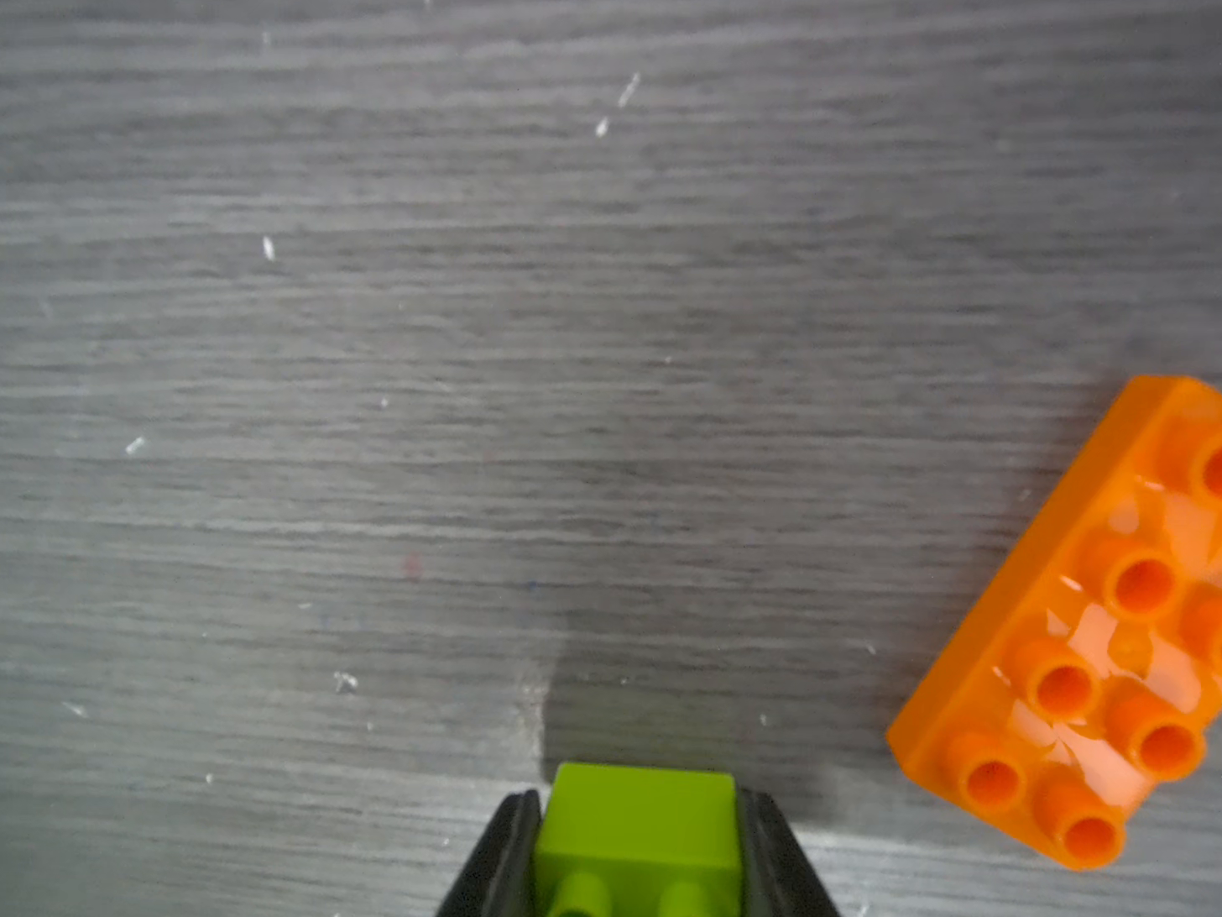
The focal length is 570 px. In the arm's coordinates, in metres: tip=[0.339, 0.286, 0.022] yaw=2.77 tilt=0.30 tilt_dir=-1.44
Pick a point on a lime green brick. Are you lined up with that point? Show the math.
Lime green brick: at (637, 829)
Where the gripper would land: (660, 820)
Error right in the image: about -0.002 m
Error up in the image: about 0.008 m
Image right, in the arm's axes = (cos(yaw), sin(yaw)) = (cos(2.77), sin(2.77)) = (-0.932, 0.363)
Image up, in the arm's axes = (-sin(yaw), cos(yaw)) = (-0.363, -0.932)
Move = error right * image right + error up * image up = -0.002 * (-0.932, 0.363) + 0.008 * (-0.363, -0.932) = (-0.001, -0.008) m
New position = tip + move = (0.339, 0.286) + (-0.001, -0.008) = (0.338, 0.278) m
Length of the move = sqrt((-0.001)^2 + (-0.008)^2) = 0.008 m
Lined up (within 0.02 m)? 0.008 < 0.02, so yes
